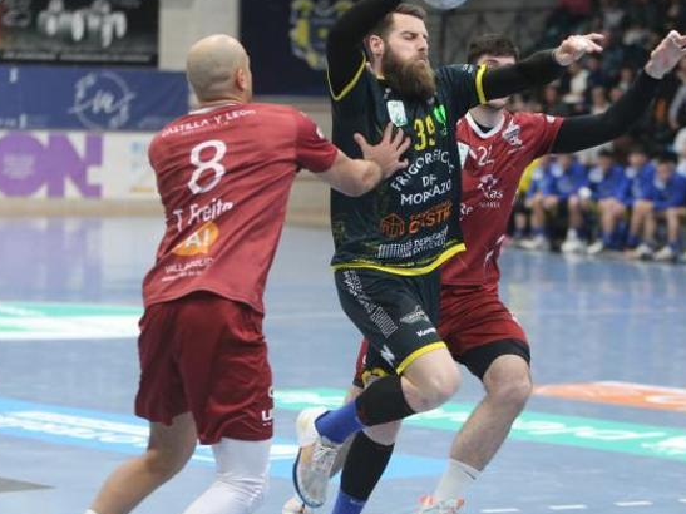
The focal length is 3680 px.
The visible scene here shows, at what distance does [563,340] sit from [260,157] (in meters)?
18.3

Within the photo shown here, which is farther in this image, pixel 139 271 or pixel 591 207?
pixel 591 207

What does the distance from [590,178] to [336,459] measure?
38381 mm

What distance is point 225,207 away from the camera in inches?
472

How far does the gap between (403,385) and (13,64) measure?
179ft

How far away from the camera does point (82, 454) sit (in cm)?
1857

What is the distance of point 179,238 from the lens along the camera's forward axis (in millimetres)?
12033

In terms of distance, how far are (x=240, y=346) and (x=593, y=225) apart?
137 ft

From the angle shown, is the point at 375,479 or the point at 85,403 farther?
the point at 85,403

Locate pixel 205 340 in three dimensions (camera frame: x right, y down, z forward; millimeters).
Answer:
(-438, 265, 11682)

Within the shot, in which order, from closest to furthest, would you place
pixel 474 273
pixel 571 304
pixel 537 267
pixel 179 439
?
pixel 179 439
pixel 474 273
pixel 571 304
pixel 537 267

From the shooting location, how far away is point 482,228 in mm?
15529

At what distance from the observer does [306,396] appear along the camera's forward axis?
75.4ft

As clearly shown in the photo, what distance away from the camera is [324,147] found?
40.8ft

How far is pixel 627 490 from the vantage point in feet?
56.5

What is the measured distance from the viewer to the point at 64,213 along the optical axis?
6664 centimetres

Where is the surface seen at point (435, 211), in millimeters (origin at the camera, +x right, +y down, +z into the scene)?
(359, -177, 14225)

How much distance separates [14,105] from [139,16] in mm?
4025

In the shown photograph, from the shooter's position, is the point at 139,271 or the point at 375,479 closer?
the point at 375,479

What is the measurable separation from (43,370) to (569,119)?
10.0m

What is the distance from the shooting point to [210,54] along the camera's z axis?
473 inches

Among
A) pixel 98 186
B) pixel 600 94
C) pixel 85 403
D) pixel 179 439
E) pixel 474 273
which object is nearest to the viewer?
pixel 179 439

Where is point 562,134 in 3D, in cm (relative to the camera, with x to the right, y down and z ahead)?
(94, -52, 1571)
